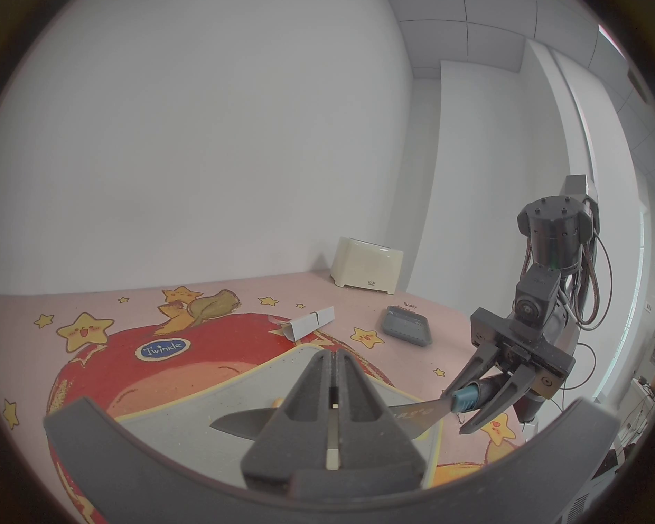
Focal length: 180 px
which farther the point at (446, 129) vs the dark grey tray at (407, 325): the point at (446, 129)
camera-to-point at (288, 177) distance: 47.6 cm
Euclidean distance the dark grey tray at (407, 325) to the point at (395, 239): 121.9 cm
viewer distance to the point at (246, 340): 22.0 cm
